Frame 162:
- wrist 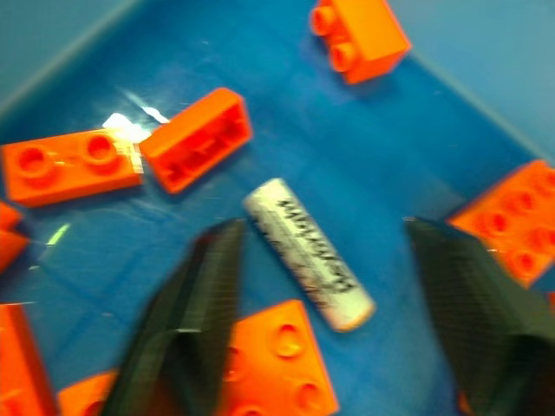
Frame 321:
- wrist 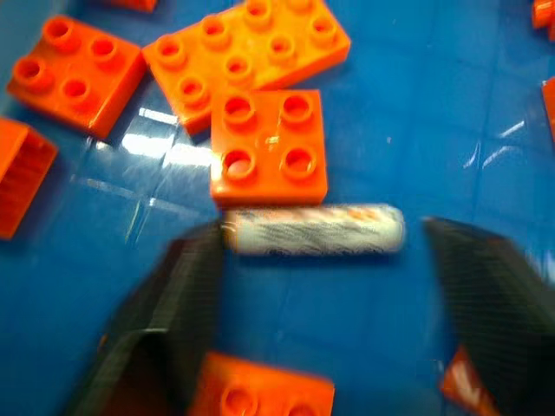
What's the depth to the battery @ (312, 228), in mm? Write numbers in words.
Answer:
ninety-one millimetres
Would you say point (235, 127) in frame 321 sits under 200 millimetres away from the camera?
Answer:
yes
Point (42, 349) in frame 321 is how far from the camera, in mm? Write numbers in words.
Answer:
ninety millimetres
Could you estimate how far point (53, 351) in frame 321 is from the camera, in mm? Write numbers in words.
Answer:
ninety millimetres
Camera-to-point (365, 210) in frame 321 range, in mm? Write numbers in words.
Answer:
ninety-four millimetres
